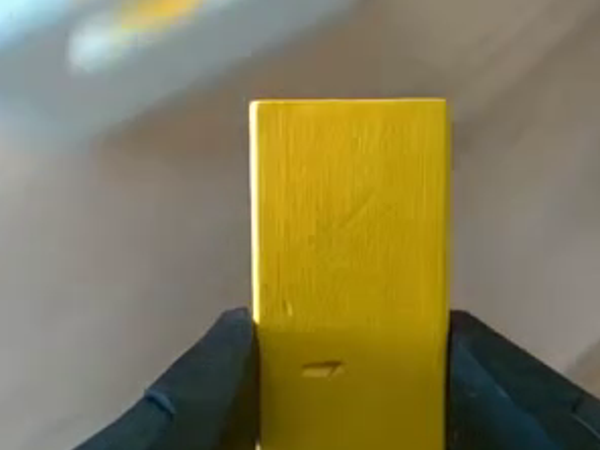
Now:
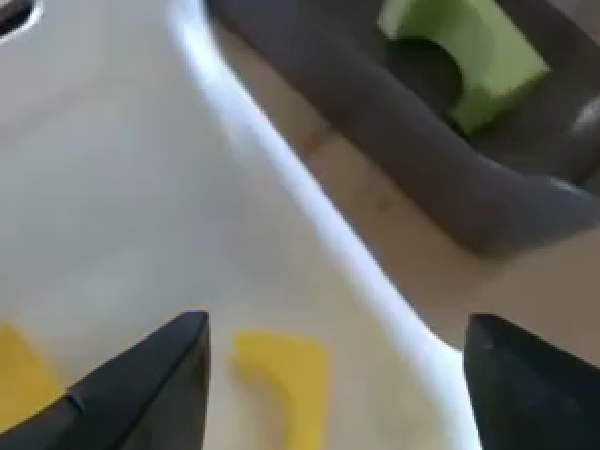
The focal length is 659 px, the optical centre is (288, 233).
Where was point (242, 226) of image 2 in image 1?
out of view
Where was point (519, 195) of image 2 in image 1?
out of view
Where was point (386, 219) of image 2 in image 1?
out of view
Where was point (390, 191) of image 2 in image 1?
out of view
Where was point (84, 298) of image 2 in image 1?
out of view
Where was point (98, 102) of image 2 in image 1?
out of view
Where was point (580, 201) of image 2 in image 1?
out of view
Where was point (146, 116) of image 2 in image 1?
out of view
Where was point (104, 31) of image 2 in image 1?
out of view
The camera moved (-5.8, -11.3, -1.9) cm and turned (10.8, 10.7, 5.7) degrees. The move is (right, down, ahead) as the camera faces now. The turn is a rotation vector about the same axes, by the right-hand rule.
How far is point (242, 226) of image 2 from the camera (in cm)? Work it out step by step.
Match in image 1: out of view, so can't triangulate
Depth by eye ≈ 24.5 cm
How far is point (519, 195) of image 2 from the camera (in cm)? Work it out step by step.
Match in image 1: out of view, so can't triangulate
Depth by eye ≈ 20.2 cm
